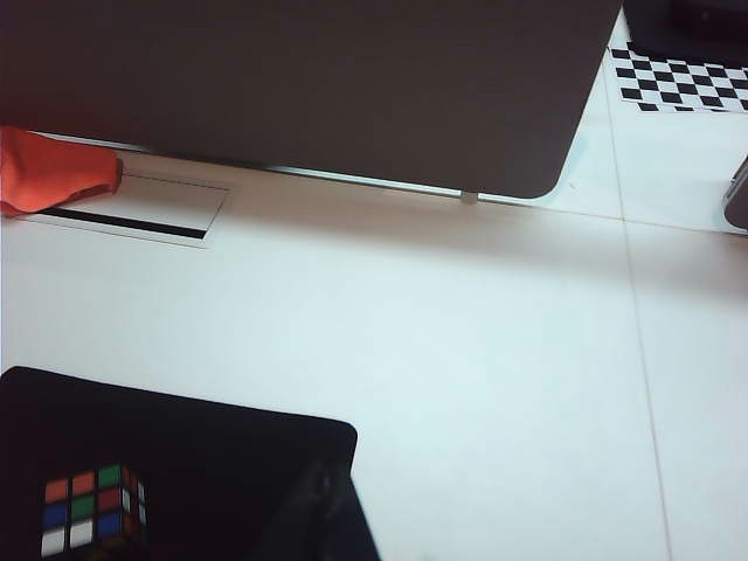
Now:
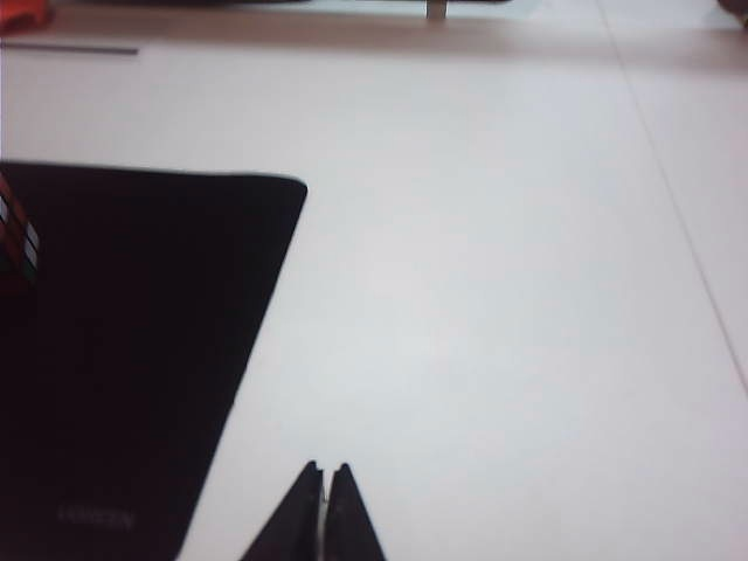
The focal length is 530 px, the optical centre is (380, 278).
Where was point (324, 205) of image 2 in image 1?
[370, 456]
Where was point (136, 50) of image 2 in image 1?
[204, 232]
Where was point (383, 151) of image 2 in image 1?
[419, 388]
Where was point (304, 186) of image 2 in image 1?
[355, 431]
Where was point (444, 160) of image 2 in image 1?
[470, 404]
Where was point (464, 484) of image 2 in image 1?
out of view
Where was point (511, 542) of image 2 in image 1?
out of view
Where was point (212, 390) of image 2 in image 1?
out of view
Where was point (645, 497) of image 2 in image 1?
out of view
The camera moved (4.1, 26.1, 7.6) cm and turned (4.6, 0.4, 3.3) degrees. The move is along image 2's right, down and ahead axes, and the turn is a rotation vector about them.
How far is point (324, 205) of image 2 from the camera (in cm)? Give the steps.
Match in image 1: (370, 456)
Lens distortion: small
Corrected for the turn = (370, 456) rotated by (-4.6, -0.4, -3.3) degrees = (378, 505)
Parallax in y = 505 - 205 = 300 px
Pixels from centre = 505 - 278 = 227 px
Depth = (focal length · move down - pixels from centre · move ahead) / parallax = (530 · 26.1 - 227 · 7.6) / 300 = (13833 - 1725.2) / 300 = 12107.8 / 300 = 40.4 cm
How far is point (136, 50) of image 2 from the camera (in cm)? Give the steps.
Match in image 1: (204, 232)
Lens distortion: small
Corrected for the turn = (204, 232) rotated by (-4.6, -0.4, -3.3) degrees = (199, 285)
Parallax in y = 285 - 50 = 235 px
Pixels from centre = 285 - 278 = 7 px
Depth = (focal length · move down - pixels from centre · move ahead) / parallax = (530 · 26.1 - 7 · 7.6) / 235 = (13833 - 53.2) / 235 = 13779.8 / 235 = 58.6 cm
